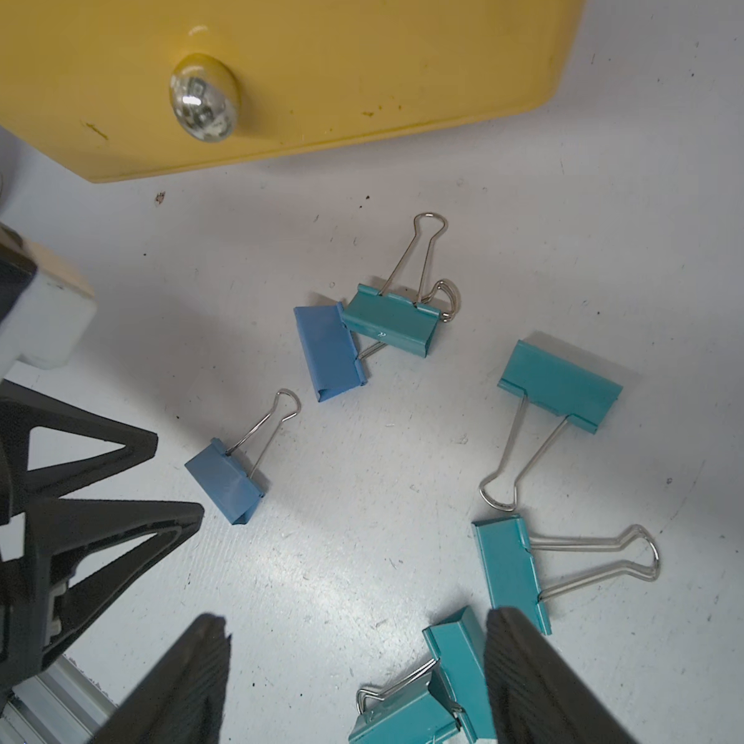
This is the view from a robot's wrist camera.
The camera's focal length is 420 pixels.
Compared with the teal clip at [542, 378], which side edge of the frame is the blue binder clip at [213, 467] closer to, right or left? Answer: left
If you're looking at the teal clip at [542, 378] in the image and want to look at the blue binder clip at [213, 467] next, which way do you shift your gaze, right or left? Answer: left
